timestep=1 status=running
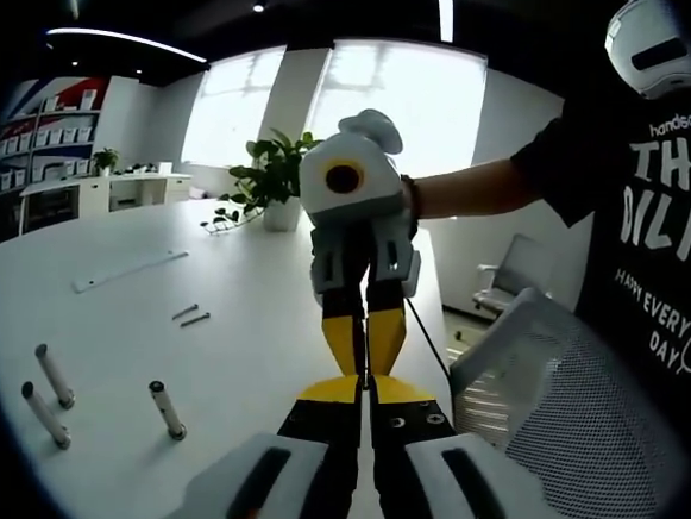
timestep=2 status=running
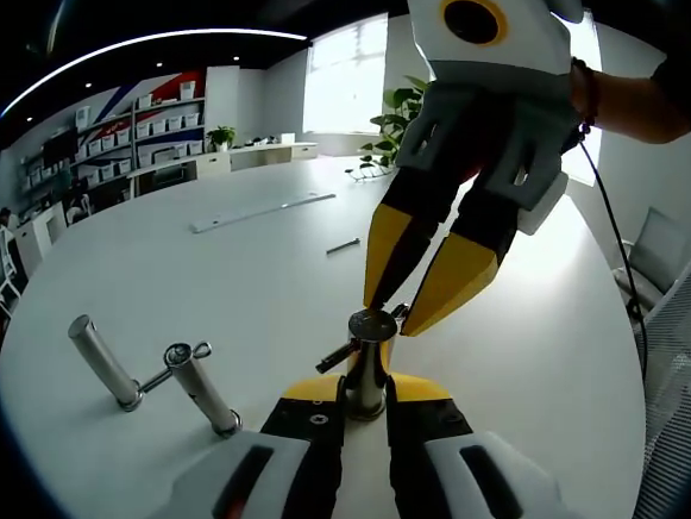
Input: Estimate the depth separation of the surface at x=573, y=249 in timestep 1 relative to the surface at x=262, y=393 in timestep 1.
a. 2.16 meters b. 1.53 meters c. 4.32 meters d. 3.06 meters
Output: b. 1.53 meters
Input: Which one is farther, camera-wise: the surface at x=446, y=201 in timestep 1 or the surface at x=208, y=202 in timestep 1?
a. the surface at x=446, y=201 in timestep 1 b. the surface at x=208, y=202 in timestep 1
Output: b. the surface at x=208, y=202 in timestep 1
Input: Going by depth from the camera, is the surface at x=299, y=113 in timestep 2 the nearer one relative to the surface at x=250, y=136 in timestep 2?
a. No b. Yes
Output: b. Yes
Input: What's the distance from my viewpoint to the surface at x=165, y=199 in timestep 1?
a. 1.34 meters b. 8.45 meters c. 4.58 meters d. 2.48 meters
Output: d. 2.48 meters
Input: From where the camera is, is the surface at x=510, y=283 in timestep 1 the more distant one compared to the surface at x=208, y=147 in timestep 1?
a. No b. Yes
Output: a. No
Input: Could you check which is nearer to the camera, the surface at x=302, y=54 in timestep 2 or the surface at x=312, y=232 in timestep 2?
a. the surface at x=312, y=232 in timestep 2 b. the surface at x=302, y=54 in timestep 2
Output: a. the surface at x=312, y=232 in timestep 2
